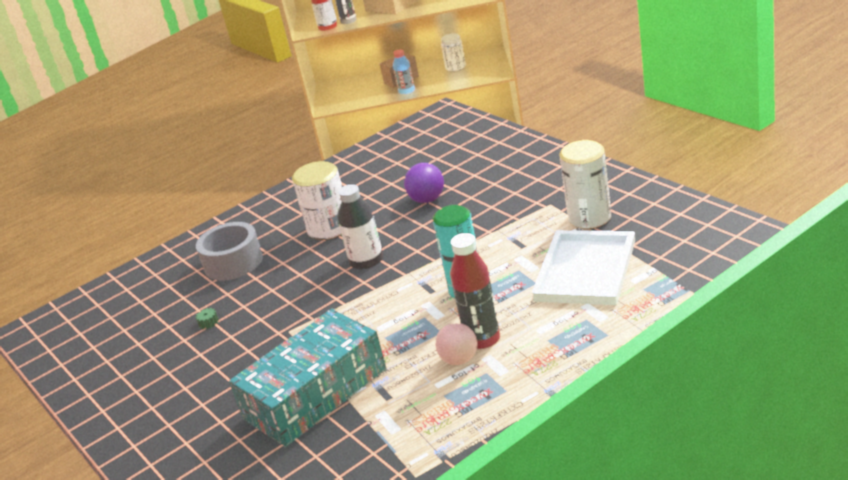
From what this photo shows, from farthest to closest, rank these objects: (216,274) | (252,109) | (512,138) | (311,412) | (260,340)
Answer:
(252,109)
(512,138)
(216,274)
(260,340)
(311,412)

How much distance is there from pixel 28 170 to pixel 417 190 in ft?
8.702

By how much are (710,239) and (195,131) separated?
2767mm

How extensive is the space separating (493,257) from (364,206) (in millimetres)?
210

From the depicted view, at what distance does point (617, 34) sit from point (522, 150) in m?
2.281

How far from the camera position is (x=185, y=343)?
1.584m

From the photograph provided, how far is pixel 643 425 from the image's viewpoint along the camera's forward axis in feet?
3.726

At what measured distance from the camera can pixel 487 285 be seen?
4.598 feet

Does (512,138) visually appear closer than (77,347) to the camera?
No

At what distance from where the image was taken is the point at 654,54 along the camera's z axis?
342.1 centimetres

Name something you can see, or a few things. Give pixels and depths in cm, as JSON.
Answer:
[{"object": "can", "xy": [319, 199], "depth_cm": 171.1}, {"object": "box", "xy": [308, 376], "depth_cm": 135.5}]

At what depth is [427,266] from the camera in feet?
5.367

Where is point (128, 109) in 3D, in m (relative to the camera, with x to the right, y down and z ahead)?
(-1.178, -0.520, 4.287)

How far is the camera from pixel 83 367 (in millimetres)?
1581

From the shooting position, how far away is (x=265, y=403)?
4.351ft

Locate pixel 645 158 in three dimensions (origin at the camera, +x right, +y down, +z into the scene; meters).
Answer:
(0.662, -0.244, 3.215)

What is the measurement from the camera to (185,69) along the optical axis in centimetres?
454.1

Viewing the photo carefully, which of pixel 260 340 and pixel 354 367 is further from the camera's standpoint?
pixel 260 340
